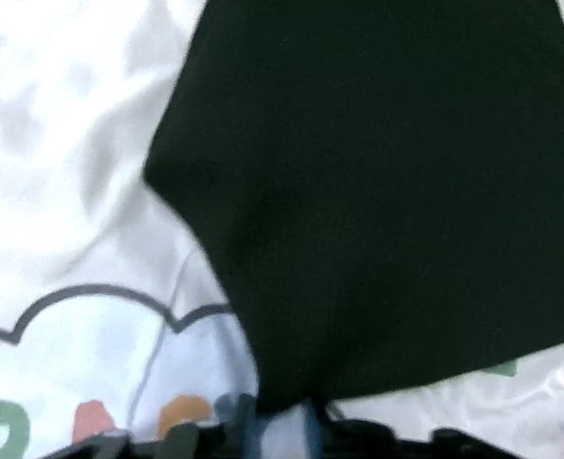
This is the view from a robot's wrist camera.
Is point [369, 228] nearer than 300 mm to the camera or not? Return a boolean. True
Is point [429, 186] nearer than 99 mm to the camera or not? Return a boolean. False
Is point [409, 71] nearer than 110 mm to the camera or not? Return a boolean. False
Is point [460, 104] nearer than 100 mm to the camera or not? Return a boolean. False
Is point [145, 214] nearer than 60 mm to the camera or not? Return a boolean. False
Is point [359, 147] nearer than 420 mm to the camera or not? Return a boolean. True
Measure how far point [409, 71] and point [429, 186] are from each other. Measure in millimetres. 57 mm
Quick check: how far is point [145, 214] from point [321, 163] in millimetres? Around 71 mm.
